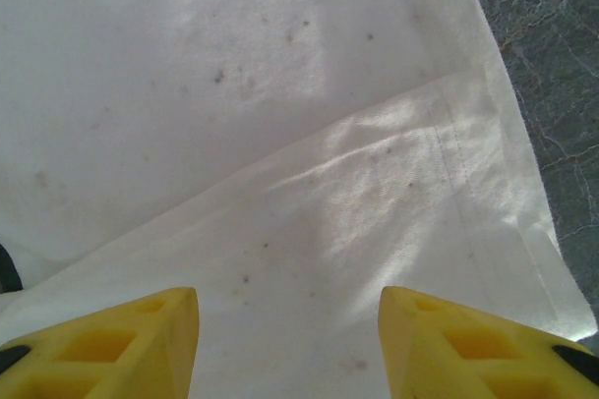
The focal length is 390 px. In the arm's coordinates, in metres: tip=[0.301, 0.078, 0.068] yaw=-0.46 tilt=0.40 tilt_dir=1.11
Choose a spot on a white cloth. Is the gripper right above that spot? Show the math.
White cloth: pixel (148, 62)
Going straight down, the gripper lands at: (289, 243)
Error right in the picture ≈ -0.052 m
Error up in the picture ≈ 0.068 m
Picture right, in the arm's axes = (cos(yaw), sin(yaw)) = (cos(-0.46), sin(-0.46)) = (0.896, -0.444)
Picture up, in the arm's axes = (-sin(yaw), cos(yaw)) = (0.444, 0.896)
Move = error right × picture right + error up × picture up = -0.052 × (0.896, -0.444) + 0.068 × (0.444, 0.896) = (-0.016, 0.084) m
Target = tip + move = (0.301, 0.078) + (-0.016, 0.084) = (0.285, 0.162) m
Length of the move = √((-0.016)² + 0.084²) = 0.086 m
Lined up (within 0.02 m)? 0.086 ≥ 0.02, so no
